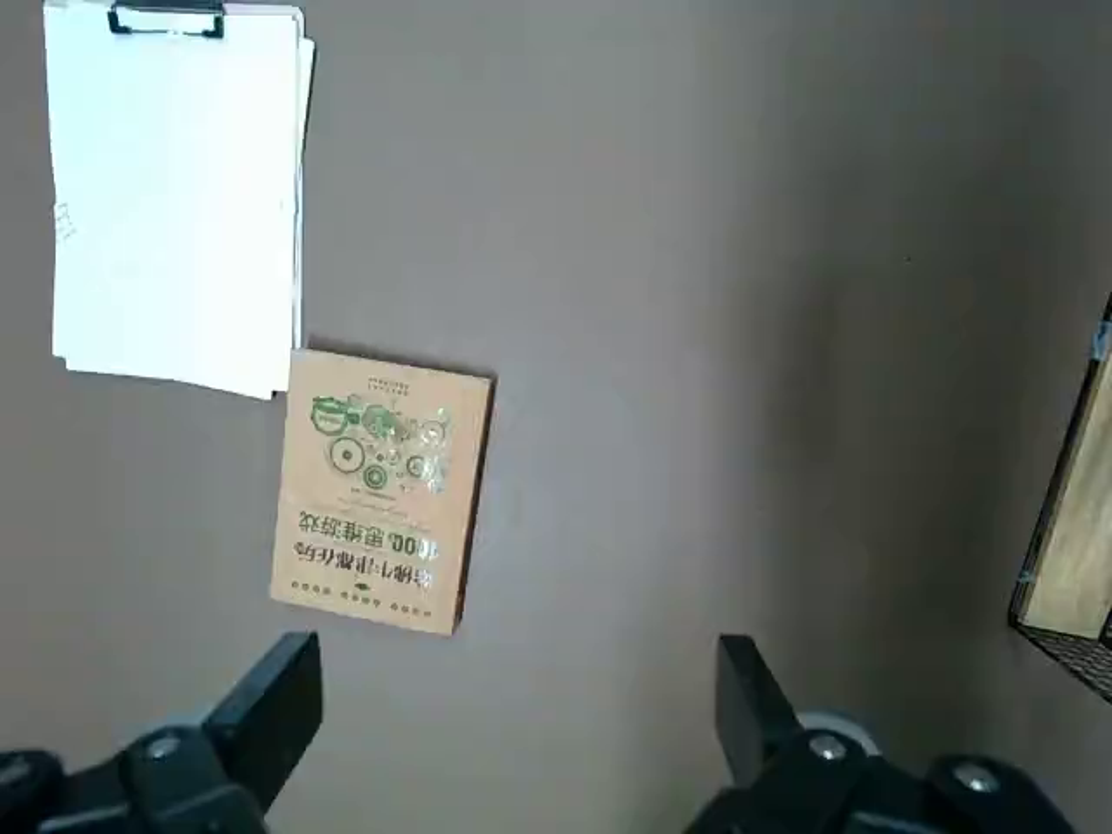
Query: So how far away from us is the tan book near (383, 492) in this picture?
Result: 581 millimeters.
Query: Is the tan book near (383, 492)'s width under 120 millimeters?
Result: No
